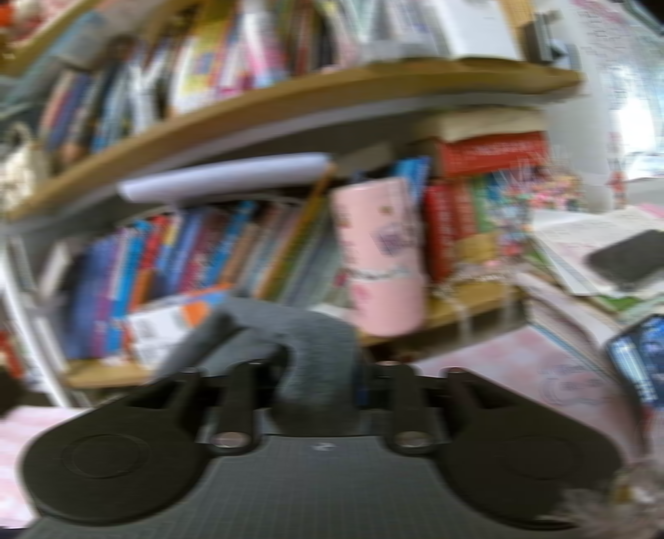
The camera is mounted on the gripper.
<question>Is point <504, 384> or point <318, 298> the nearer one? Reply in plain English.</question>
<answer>Between point <318, 298> and point <504, 384>, the nearer to the camera turns out to be point <504, 384>.</answer>
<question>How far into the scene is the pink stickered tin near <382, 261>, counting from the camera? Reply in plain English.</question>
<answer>In camera coordinates, the pink stickered tin near <382, 261> has a depth of 306 millimeters.</answer>
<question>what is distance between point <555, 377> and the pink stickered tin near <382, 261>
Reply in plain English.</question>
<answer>The 3D distance between point <555, 377> and the pink stickered tin near <382, 261> comes to 222 millimeters.</answer>
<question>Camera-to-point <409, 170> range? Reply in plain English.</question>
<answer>From the lens, point <409, 170> is about 378 millimeters away.</answer>
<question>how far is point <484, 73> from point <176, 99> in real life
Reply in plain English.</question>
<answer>The segment joining point <176, 99> and point <484, 73> has a length of 396 millimeters.</answer>
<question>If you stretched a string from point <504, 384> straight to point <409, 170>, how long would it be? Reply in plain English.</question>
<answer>Point <409, 170> lies at a distance from point <504, 384> of about 283 millimeters.</answer>
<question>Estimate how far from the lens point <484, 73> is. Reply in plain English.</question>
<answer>From the viewpoint of this photo, point <484, 73> is 278 millimeters away.</answer>
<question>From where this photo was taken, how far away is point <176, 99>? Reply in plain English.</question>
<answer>Measured from the camera, point <176, 99> is 334 millimeters away.</answer>
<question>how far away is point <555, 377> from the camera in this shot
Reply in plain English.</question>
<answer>The camera is separated from point <555, 377> by 231 millimeters.</answer>
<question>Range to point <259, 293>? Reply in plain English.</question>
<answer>The camera depth at point <259, 293> is 394 millimeters.</answer>
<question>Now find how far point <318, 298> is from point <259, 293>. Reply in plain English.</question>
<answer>The estimated distance from point <318, 298> to point <259, 293> is 76 millimeters.</answer>
